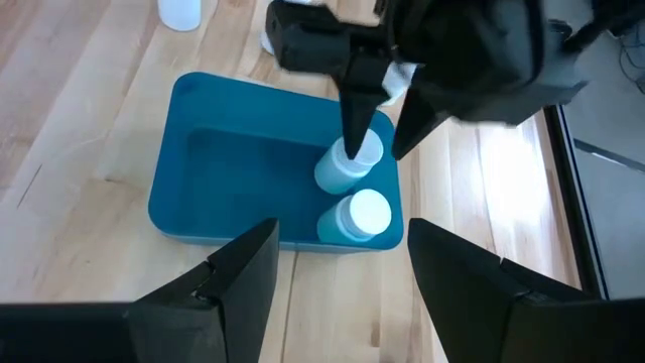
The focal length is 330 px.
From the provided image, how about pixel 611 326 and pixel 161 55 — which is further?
pixel 161 55

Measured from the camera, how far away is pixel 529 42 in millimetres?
140

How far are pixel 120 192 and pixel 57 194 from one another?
42 millimetres

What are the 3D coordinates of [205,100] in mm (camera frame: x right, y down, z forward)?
(-98, -67, 279)

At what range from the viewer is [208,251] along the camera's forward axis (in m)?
0.270

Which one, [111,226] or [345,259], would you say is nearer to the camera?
[111,226]

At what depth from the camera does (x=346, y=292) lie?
0.296 metres

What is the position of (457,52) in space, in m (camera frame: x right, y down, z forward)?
(0.066, -0.061, 0.157)

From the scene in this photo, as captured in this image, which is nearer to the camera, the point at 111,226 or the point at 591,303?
the point at 591,303

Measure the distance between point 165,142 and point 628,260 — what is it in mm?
2386

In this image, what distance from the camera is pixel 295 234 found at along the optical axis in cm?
30.0

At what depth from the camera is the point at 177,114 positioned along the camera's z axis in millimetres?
255

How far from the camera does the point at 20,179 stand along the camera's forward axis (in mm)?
245

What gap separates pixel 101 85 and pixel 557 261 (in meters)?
0.531

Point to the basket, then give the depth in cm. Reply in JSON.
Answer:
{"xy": [191, 160], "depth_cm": 29.2}

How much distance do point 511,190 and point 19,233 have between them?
1.623 ft

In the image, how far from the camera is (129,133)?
0.931 feet

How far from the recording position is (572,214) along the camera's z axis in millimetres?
429
